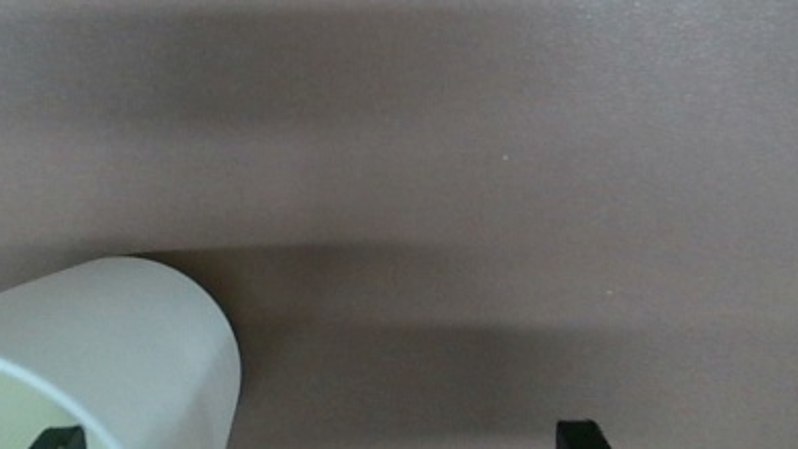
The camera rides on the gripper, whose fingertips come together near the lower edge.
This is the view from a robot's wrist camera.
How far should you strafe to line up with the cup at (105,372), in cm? 3.4 centimeters to the left.
